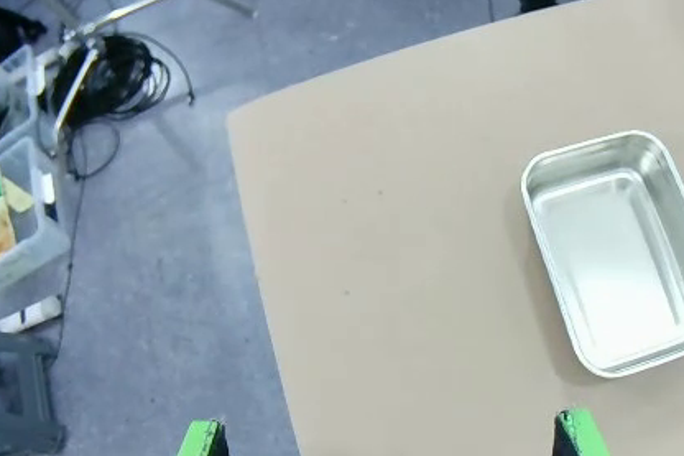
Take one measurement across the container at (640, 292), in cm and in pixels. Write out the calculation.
True span ≈ 19.1 cm
Opposite edges: (589, 141), (662, 360)
Span in pixels = √((662 - 589)² + (360 - 141)²) = 231 px
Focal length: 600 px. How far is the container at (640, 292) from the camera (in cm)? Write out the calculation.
Distance from the camera = focal length · true span / span in pixels = 600 · 19.1 / 231 = 49.6 cm
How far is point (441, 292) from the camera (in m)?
0.504
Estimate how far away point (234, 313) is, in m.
1.437
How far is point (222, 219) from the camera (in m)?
1.508
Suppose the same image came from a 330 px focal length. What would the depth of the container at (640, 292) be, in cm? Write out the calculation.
Distance from the camera = focal length · true span / span in pixels = 330 · 19.1 / 231 = 27.3 cm
